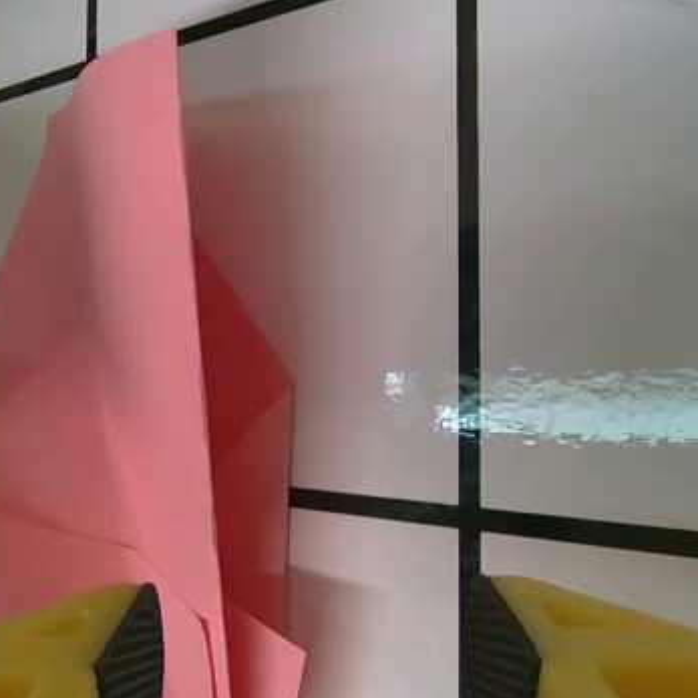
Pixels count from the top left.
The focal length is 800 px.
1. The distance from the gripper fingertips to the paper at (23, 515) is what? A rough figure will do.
about 4 inches
